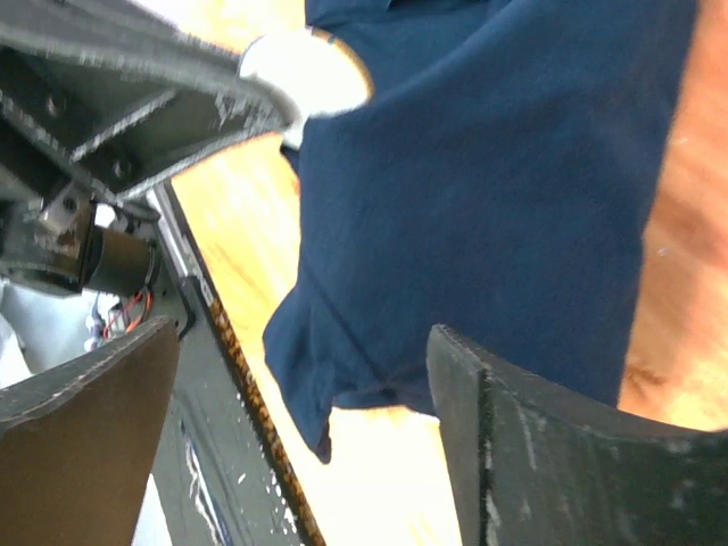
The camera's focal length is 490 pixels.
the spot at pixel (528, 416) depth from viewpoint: 7.9 cm
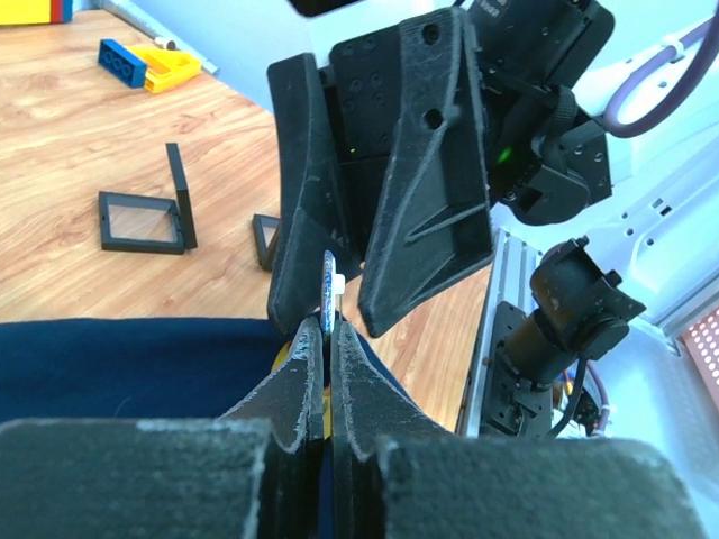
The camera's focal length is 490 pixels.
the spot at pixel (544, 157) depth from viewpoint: 27.2 cm
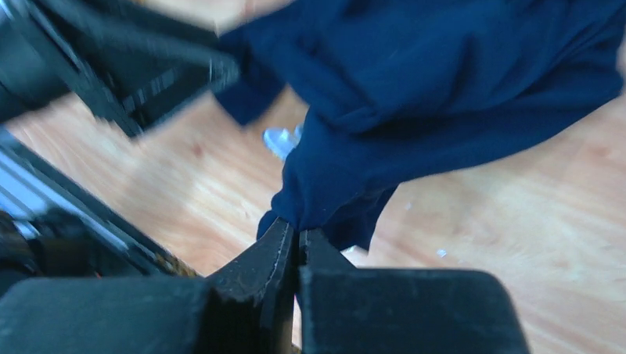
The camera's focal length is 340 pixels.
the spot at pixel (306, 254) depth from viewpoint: 9.5 cm
